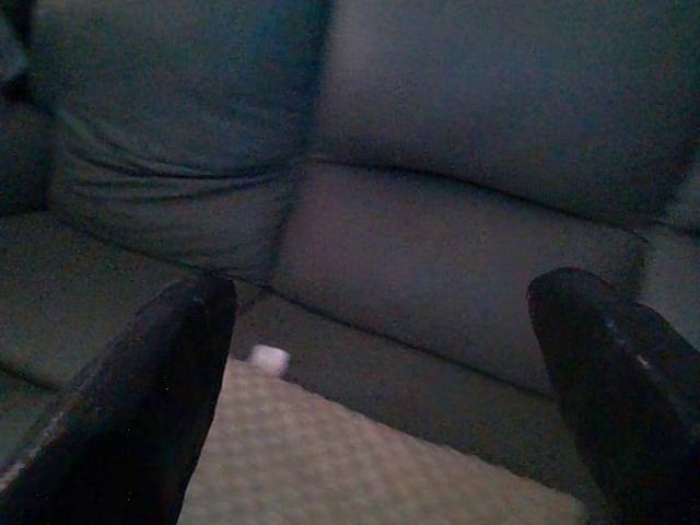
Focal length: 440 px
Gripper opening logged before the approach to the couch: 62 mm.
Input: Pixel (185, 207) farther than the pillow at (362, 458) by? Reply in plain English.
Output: 293 millimetres behind.
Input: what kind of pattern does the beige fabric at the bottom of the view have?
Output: It has a repeating checked, waffle-like pattern.
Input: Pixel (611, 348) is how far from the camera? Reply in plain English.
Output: Roughly 70 millimetres.
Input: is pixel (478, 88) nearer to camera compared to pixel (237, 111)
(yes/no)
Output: yes
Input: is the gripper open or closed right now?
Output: The gripper is open, with a wide gap between its two black fingers.
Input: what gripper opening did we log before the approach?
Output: 62 mm
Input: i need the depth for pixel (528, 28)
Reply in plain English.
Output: Estimated at 508 millimetres.
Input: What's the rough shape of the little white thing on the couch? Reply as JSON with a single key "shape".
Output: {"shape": "blocky, with rounded corners"}
